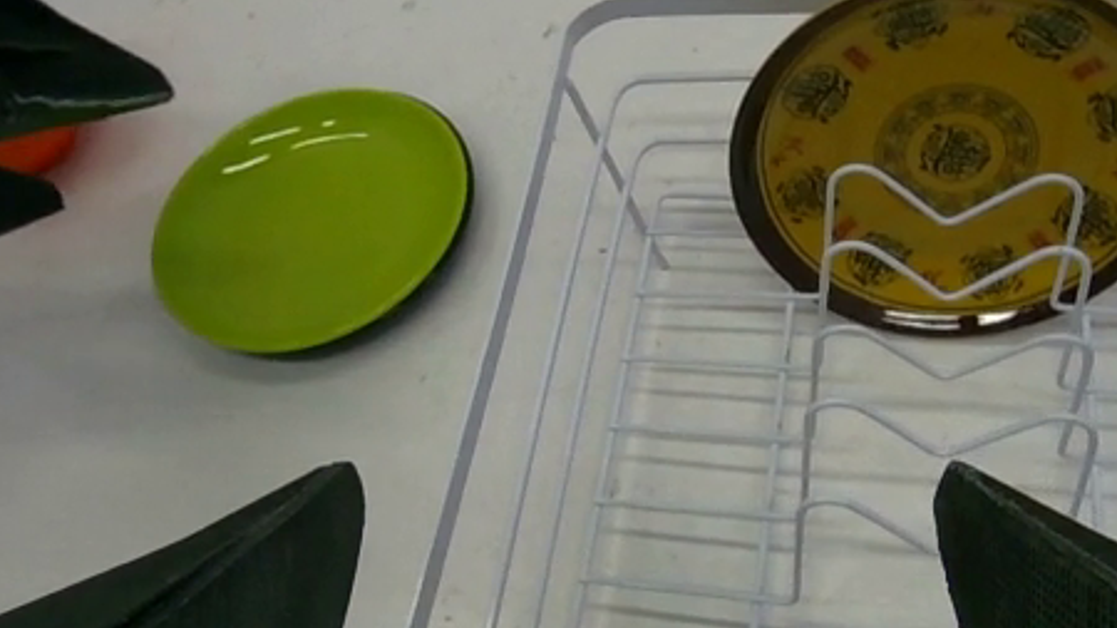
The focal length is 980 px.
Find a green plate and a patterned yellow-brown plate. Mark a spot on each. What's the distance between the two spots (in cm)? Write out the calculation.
Green plate: at (328, 204), depth ≈ 46.4 cm
Patterned yellow-brown plate: at (969, 80), depth ≈ 31.8 cm
Offset in the image plane ≈ 25.8 cm
Depth offset = 46.4 - 31.8 = 14.6 cm
Distance = √(offset in the image plane² + depth offset²) = √(25.8² + 14.6²) = 29.6 cm
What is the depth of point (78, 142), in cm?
53.1
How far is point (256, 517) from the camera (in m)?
0.12
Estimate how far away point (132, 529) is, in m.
0.41
